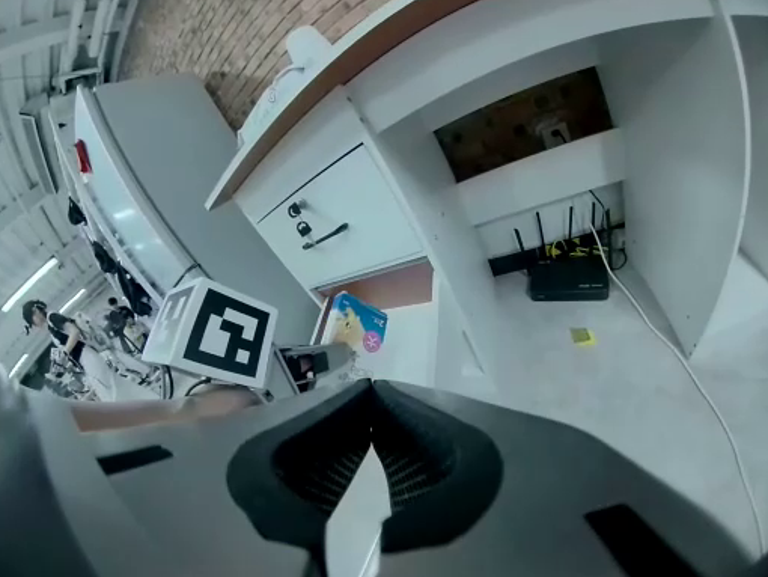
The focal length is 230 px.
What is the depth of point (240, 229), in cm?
84.8
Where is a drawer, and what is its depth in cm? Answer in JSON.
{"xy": [351, 195], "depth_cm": 33.9}
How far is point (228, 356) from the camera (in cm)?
12.7
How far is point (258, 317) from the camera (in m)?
0.155
